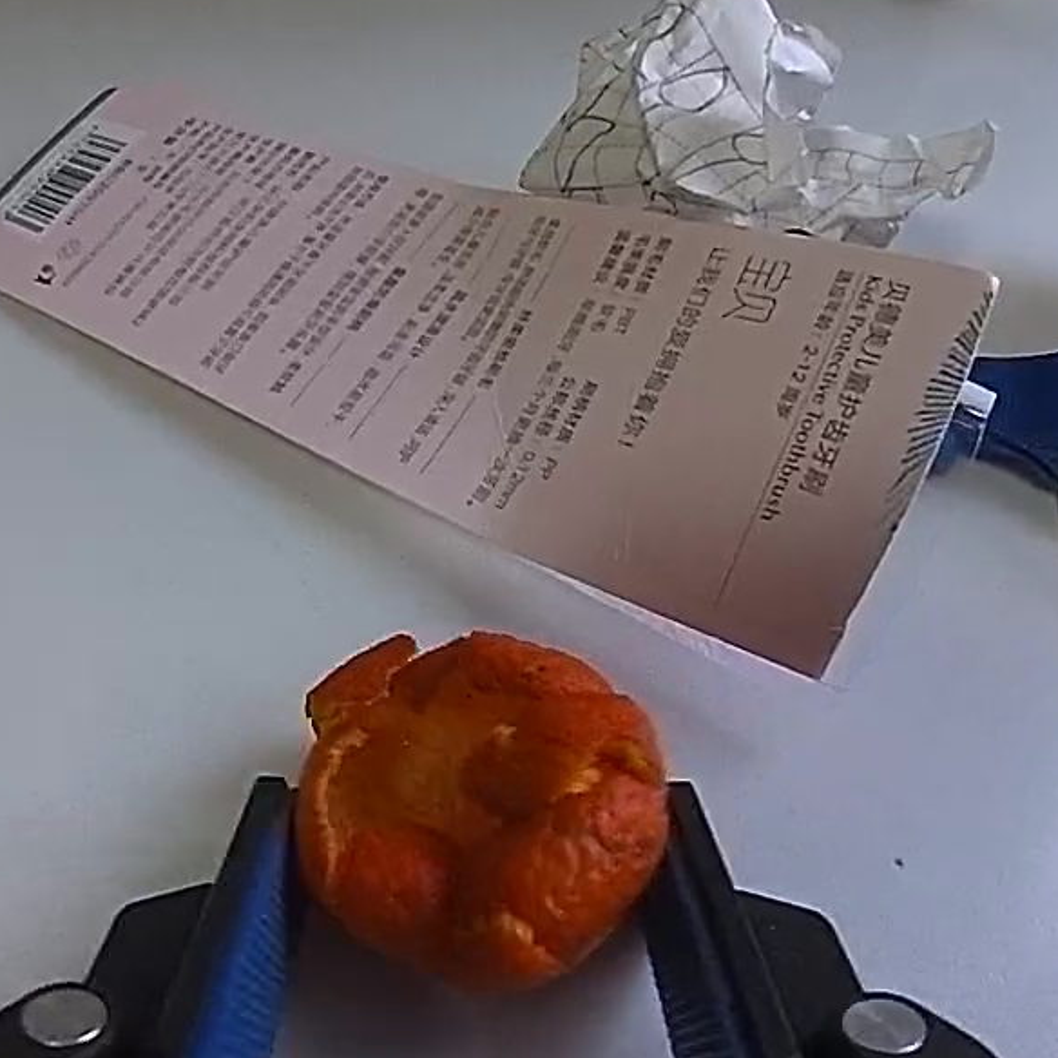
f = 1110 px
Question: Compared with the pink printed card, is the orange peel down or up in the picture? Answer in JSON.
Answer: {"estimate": "down"}

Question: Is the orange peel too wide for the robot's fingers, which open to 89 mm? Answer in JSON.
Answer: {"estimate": false}

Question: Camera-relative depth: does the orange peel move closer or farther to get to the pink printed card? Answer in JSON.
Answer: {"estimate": "farther"}

